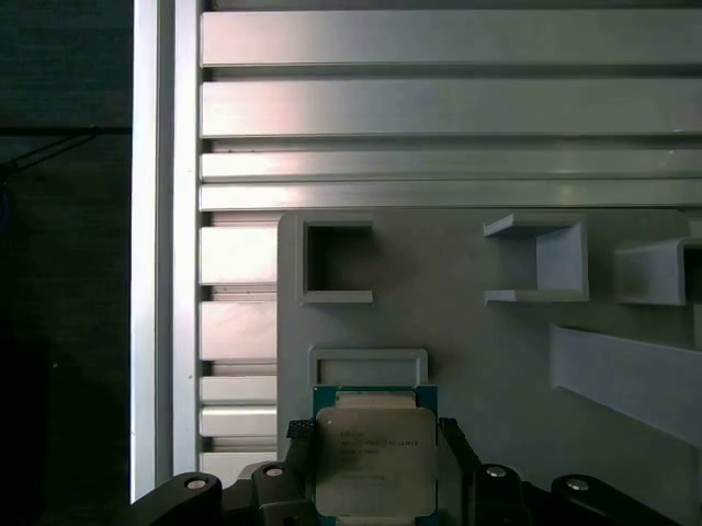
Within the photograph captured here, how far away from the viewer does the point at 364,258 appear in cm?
22.7

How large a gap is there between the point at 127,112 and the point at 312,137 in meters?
1.076

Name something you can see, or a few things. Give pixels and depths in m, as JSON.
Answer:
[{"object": "ribbed metal table", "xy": [440, 109], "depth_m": 0.237}, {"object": "cpu", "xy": [373, 457], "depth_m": 0.151}]

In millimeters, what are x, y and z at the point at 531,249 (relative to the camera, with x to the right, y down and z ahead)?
(96, -10, 228)

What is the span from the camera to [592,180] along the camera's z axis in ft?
0.773

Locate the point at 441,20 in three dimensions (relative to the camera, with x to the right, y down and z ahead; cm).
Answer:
(5.1, -13.7, 23.9)

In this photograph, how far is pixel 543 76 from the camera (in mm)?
240

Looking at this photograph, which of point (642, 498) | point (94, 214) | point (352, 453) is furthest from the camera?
point (94, 214)

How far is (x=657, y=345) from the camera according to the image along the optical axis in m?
0.152

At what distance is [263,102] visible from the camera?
23.7 cm

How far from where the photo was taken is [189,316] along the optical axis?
0.232 meters

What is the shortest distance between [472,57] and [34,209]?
121.0 cm

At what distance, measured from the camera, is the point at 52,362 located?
1.060 meters

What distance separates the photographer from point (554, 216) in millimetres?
190

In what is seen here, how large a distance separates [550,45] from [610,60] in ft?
0.113

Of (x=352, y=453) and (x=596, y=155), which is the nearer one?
(x=352, y=453)

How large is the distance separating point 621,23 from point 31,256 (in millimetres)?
1271

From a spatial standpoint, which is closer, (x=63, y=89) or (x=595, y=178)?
(x=595, y=178)
